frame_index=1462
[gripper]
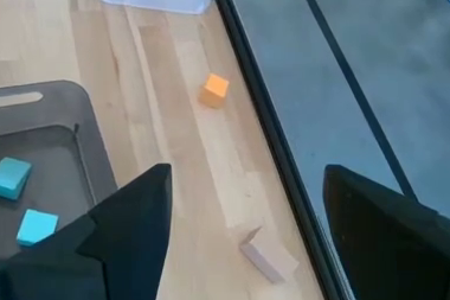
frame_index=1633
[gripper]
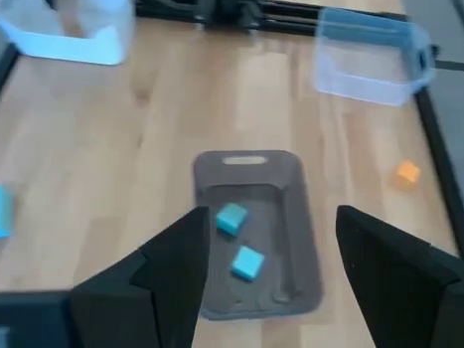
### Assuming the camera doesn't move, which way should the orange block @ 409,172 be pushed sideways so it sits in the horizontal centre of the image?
left

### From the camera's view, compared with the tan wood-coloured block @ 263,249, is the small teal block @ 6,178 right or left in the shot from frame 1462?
left

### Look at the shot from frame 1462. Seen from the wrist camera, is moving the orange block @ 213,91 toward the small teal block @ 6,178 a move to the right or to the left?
left

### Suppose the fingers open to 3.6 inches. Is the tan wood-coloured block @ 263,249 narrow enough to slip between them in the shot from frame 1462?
yes

